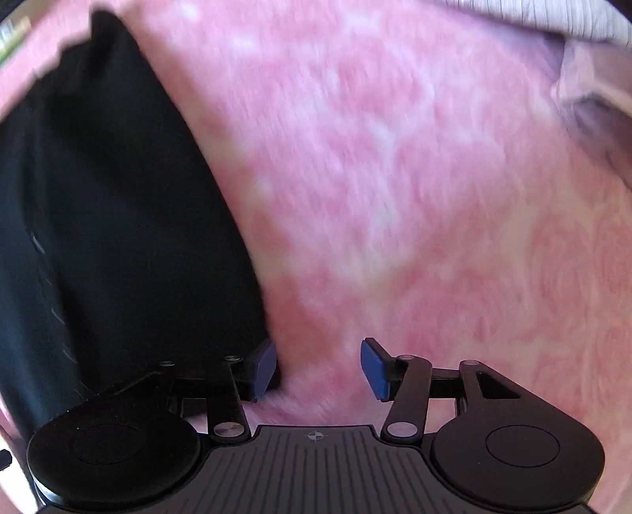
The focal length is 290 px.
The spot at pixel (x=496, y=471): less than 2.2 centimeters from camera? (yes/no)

No.

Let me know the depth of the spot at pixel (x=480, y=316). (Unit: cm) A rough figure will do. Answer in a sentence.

The camera depth at the spot at pixel (x=480, y=316) is 21 centimeters.

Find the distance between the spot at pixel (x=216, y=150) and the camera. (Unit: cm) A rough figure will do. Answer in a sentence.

The spot at pixel (x=216, y=150) is at a depth of 23 centimeters.

